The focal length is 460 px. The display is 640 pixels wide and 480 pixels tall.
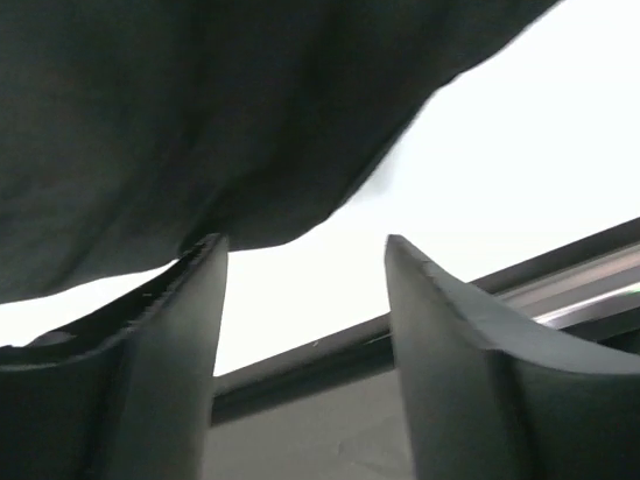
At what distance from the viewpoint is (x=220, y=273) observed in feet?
0.453

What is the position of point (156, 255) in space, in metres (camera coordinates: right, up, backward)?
(-0.068, -0.007, -0.187)

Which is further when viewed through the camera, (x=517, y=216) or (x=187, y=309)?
(x=517, y=216)

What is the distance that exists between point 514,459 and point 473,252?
11.7 cm

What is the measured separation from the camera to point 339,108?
148 mm

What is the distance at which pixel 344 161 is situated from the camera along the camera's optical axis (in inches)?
6.21

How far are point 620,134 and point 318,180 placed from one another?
98mm

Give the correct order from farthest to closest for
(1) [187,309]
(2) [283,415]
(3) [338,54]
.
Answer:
1. (2) [283,415]
2. (3) [338,54]
3. (1) [187,309]

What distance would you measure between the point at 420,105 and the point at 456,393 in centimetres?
9.6

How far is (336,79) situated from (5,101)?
104mm

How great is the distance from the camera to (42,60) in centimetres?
13.3

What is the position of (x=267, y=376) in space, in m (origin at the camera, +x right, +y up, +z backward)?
(-0.026, -0.067, -0.221)

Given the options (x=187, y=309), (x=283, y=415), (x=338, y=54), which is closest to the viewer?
(x=187, y=309)

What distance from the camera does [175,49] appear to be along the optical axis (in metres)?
0.132

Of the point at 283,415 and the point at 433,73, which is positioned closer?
the point at 433,73

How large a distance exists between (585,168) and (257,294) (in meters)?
0.127

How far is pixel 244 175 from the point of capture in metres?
0.160

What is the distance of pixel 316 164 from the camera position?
0.520 ft

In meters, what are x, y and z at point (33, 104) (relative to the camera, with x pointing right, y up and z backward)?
(-0.091, 0.043, -0.141)

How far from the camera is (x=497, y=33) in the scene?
134 millimetres

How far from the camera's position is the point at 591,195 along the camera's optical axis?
15.8 centimetres

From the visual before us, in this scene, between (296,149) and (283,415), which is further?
(283,415)

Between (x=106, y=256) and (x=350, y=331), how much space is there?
107mm
